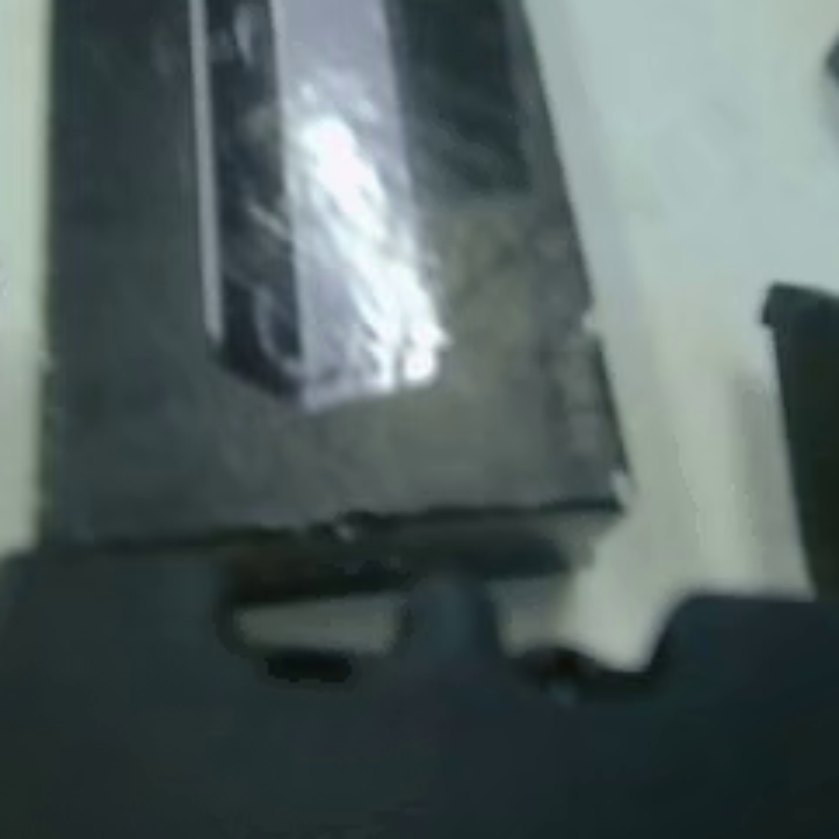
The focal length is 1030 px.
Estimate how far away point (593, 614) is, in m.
0.115
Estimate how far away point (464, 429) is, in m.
0.095
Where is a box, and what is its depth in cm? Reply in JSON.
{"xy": [332, 370], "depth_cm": 9.7}
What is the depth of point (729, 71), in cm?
14.8
